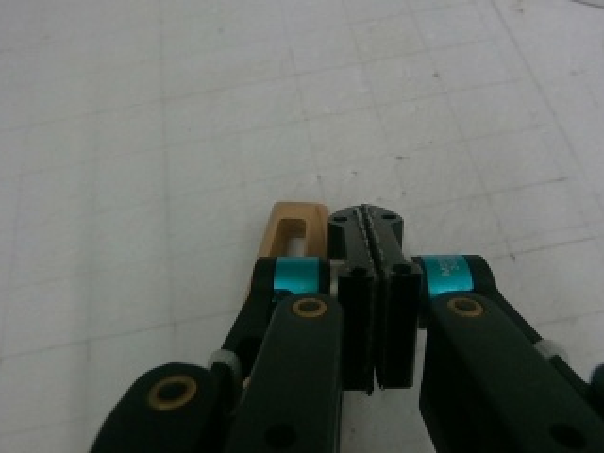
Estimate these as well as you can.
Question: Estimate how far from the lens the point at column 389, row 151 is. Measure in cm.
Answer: roughly 13 centimetres

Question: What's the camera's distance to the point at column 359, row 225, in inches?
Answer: roughly 4 inches

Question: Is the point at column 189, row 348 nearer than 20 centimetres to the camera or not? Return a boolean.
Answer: true

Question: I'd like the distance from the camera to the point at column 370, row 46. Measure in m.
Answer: roughly 0.14 metres

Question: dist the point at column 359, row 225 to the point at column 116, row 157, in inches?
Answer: roughly 3 inches

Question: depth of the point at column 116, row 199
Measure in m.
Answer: roughly 0.13 metres

